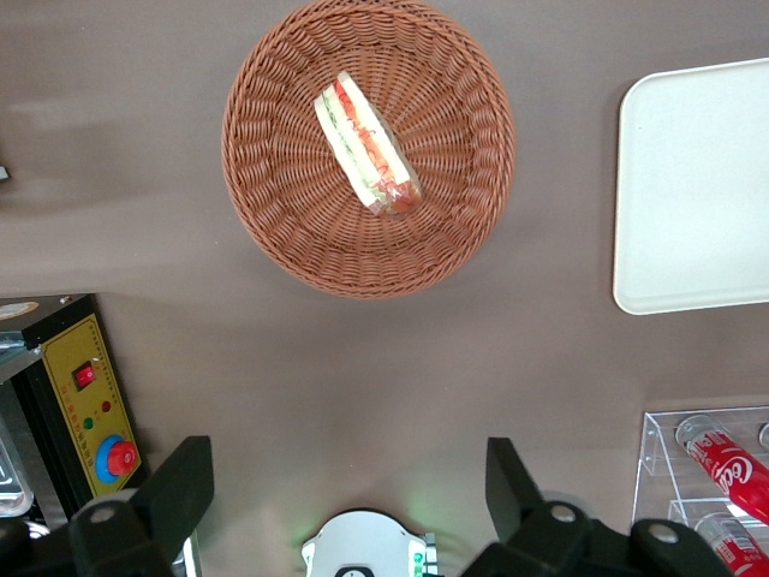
Prompt: how wide the sandwich is? Tell me briefly.
Response: Approximately 2.1 inches.

Prompt: From this vantage point, how far off is the basket? Tell me briefly.
Response: I'd say 20.4 inches.

Prompt: Report the depth value at the sandwich. Tell me briefly.
Response: About 16.5 inches.

Prompt: What is the depth value of the tray? Tell me briefly.
Response: Maybe 20.2 inches.

Prompt: What's the depth of the yellow control box in this frame? Tell me briefly.
Response: Somewhere near 21.8 inches.

